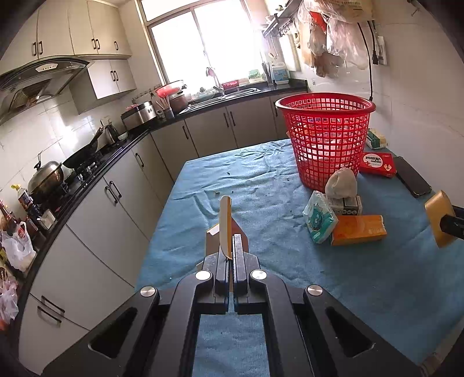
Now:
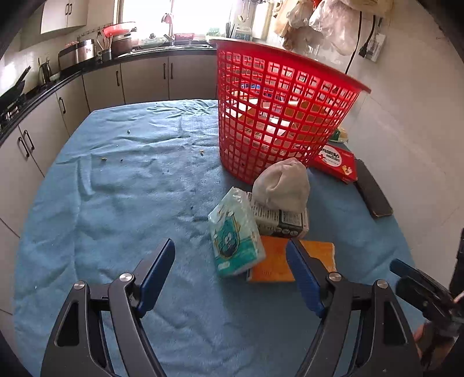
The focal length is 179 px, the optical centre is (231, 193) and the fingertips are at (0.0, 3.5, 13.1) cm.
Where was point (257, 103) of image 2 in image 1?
[316, 140]
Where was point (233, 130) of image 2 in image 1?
[306, 160]
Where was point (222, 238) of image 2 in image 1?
[313, 219]
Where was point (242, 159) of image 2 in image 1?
[315, 176]
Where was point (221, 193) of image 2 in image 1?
[306, 200]
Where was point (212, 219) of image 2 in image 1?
[305, 213]
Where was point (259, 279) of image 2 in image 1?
[338, 239]
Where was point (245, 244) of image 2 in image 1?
[326, 216]
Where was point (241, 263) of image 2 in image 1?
[326, 228]
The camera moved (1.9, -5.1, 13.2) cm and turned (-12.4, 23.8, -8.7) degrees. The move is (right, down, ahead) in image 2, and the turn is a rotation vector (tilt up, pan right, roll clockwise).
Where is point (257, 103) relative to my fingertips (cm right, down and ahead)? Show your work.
Match in image 1: (316, 140)
Lens distortion: too large to triangulate
Estimated depth: about 15.2 cm
Right of the camera: about 2.5 cm
Down from the camera: about -8.5 cm
From the fingertips = (right, down, depth) - fingertips = (2.5, -8.5, 15.2) - (0.0, 3.5, 13.1) = (2.5, -12.0, 2.1) cm
If I closed now, would that point be between the fingertips? no
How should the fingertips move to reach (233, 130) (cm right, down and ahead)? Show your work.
Match in image 1: (306, 160)
Lens distortion: small
With the camera's turn undone = (306, 160) rotated by (12.4, -23.8, 8.7) degrees = (236, 128)
Parallax in x = 236 - 233 = 3 px, too small to triangulate
Estimated depth: about 20.2 cm
Right of the camera: about 0.3 cm
Down from the camera: about -7.4 cm
From the fingertips = (right, down, depth) - fingertips = (0.3, -7.4, 20.2) - (0.0, 3.5, 13.1) = (0.3, -10.9, 7.1) cm
If I closed now, would that point be between the fingertips? no
